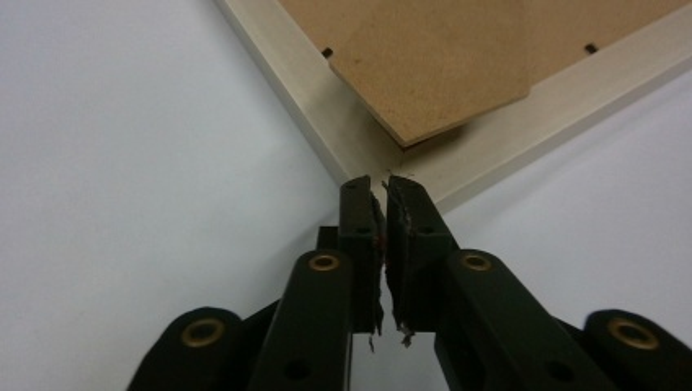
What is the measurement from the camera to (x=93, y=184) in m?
0.148

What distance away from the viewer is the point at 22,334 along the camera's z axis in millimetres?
120

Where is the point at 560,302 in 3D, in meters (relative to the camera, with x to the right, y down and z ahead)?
(0.075, 0.037, 0.121)

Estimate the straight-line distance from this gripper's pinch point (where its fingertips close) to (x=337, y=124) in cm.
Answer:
5.6

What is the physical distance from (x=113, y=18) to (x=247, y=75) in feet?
0.312

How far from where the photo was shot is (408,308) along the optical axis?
80 mm

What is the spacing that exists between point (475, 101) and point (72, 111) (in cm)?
18.1

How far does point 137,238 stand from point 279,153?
0.213ft

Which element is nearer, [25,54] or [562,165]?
[562,165]

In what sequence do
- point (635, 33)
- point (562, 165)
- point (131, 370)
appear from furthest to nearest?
point (635, 33) → point (562, 165) → point (131, 370)

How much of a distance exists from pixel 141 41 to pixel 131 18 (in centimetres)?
2.2

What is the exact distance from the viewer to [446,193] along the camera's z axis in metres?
0.126

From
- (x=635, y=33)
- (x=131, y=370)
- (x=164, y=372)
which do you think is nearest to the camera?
(x=164, y=372)

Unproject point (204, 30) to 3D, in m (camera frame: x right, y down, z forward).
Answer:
(-0.077, -0.091, 0.193)

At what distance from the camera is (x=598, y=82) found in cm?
16.2

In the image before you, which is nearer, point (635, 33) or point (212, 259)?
point (212, 259)

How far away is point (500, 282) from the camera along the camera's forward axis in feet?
0.211

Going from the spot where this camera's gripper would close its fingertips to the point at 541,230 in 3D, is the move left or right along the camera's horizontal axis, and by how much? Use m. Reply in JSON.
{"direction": "right", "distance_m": 0.064}

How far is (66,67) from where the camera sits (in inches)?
7.18

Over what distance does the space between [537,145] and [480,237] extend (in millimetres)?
44

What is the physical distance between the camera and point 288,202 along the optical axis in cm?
14.1

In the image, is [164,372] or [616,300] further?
[616,300]

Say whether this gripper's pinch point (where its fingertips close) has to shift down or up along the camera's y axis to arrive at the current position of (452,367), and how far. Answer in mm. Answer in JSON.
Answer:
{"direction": "down", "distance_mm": 28}

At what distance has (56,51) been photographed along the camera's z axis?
0.188m

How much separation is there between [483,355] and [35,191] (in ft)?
0.590

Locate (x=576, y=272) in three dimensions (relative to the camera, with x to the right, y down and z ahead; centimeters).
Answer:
(8.3, 2.8, 12.6)

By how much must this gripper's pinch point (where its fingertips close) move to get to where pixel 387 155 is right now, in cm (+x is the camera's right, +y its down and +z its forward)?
(0.6, -2.2, 2.5)
